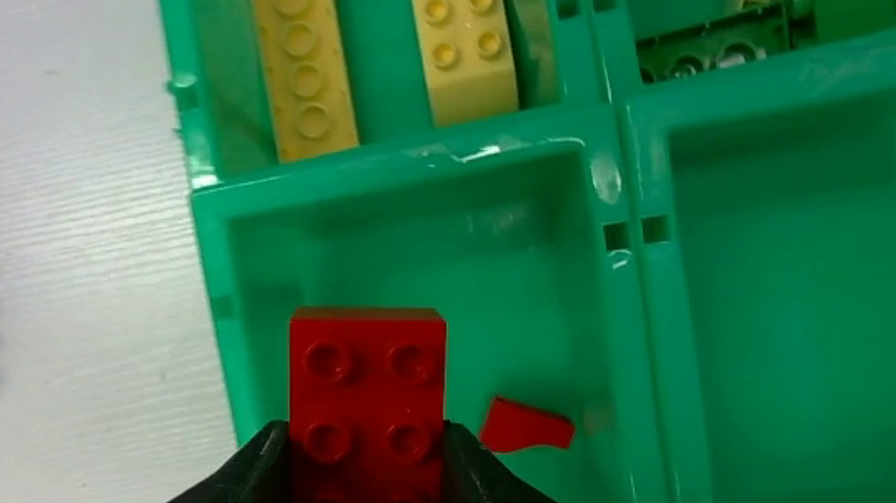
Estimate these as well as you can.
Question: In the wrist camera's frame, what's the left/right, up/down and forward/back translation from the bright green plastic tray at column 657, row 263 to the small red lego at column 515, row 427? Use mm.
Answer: left: 19, down: 52 and forward: 78

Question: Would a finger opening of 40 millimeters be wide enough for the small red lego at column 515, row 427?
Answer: yes

